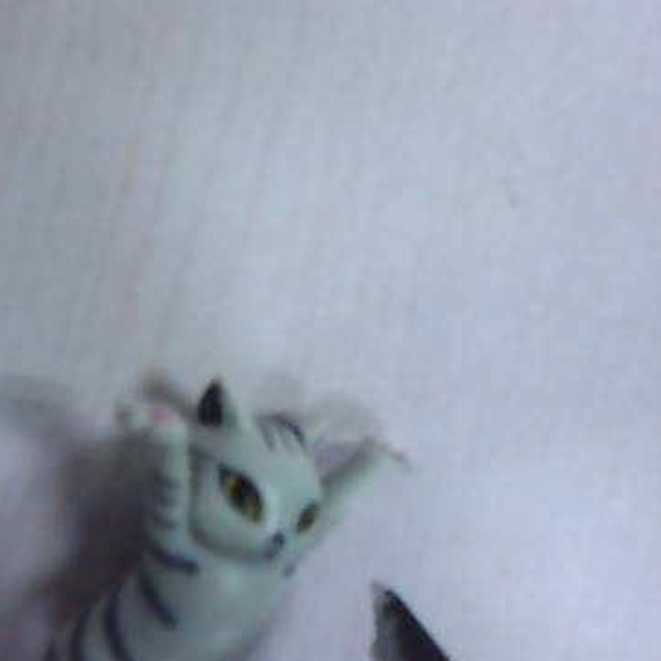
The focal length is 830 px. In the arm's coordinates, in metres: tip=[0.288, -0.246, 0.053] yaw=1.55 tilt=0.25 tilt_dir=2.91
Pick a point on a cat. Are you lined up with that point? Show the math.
Cat: pixel (204, 559)
Going straight down, the gripper lands at: (176, 616)
Gap right in the picture ≈ 0.003 m
Gap up in the picture ≈ 0.007 m
Picture right, in the arm's axes = (cos(yaw), sin(yaw)) = (cos(1.55), sin(1.55)) = (0.021, 1.000)
Picture up, in the arm's axes = (-sin(yaw), cos(yaw)) = (-1.000, 0.021)
Move = gap right × picture right + gap up × picture up = 0.003 × (0.021, 1.000) + 0.007 × (-1.000, 0.021) = (-0.007, 0.003) m
Target = tip + move = (0.288, -0.246) + (-0.007, 0.003) = (0.281, -0.243) m
Distance to move = √((-0.007)² + 0.003²) = 0.008 m
Lined up (within 0.02 m)? 0.008 < 0.02, so yes
